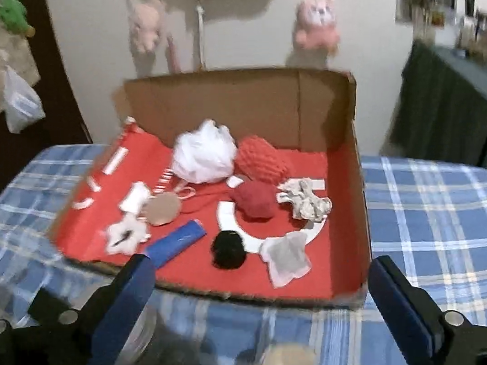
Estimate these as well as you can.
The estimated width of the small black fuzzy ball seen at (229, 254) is thirty-four millimetres.
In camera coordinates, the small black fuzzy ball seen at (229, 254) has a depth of two hundred eighty-one millimetres.
